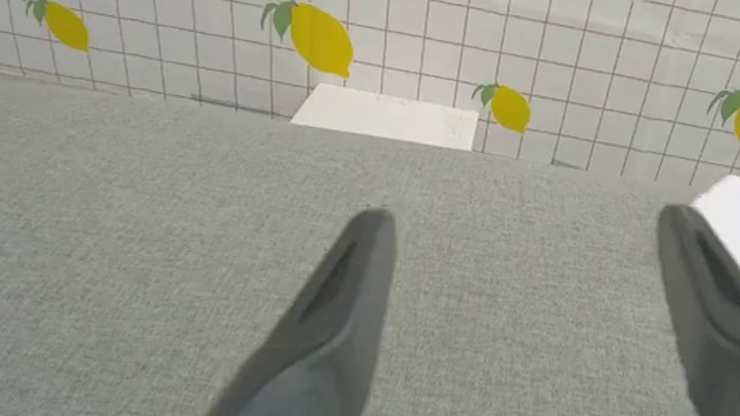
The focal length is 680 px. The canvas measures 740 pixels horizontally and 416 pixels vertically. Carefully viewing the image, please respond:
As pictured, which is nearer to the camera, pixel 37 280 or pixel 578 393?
pixel 578 393

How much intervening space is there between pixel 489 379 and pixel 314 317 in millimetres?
162

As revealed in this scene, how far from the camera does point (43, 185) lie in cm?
33.2

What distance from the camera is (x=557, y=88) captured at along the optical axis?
0.843m

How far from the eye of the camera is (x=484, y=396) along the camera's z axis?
0.232 m

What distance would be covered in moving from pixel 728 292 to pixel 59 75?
3.420 ft

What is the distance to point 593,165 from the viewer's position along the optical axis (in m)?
0.882

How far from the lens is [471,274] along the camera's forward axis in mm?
284

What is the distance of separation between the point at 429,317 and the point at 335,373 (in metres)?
0.178

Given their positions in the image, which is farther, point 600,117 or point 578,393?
point 600,117

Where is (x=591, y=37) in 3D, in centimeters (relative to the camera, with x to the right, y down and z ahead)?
(27.0, -21.1, 79.4)

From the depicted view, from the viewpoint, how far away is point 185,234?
0.300 metres

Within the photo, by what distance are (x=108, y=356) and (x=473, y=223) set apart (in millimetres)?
159

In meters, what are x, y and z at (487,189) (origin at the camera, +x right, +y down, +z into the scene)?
(0.061, -0.010, 0.350)

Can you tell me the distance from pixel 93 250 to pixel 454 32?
629 millimetres

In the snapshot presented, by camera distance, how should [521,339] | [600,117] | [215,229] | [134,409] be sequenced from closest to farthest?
[134,409] → [521,339] → [215,229] → [600,117]

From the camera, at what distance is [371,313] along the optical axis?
96 mm

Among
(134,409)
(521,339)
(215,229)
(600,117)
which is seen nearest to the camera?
(134,409)

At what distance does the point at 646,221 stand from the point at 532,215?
6.3 cm

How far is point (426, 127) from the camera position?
0.853 m

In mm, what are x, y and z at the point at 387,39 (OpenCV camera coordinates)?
(23, -216, 862)

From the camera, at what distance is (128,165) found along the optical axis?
346 millimetres
